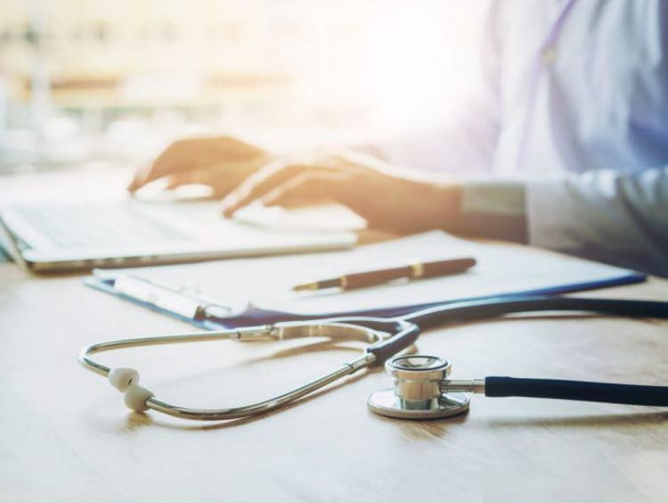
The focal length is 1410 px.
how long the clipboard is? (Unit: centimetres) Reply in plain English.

I'd say 34.5 centimetres.

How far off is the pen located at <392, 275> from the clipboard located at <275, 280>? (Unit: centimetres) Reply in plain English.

roughly 7.5 centimetres

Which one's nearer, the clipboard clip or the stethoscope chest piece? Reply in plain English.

The stethoscope chest piece is nearer.

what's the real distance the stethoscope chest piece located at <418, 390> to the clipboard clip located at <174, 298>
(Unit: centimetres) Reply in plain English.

I'd say 19.8 centimetres.

